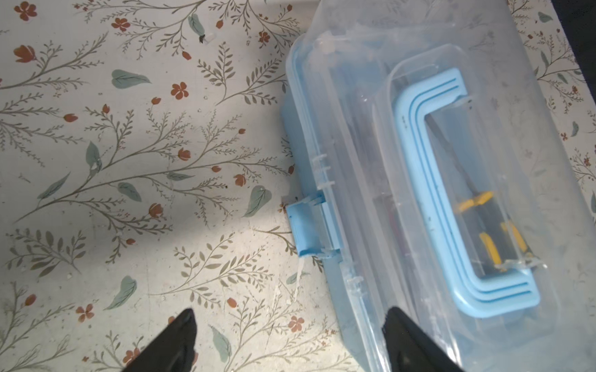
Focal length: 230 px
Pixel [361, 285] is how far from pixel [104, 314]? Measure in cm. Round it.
Just about 20 cm.

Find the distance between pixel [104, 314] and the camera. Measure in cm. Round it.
18 cm.

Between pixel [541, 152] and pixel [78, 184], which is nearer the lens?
Pixel [78, 184] is nearer the lens.

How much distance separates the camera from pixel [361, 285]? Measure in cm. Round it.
I'd say 16 cm.

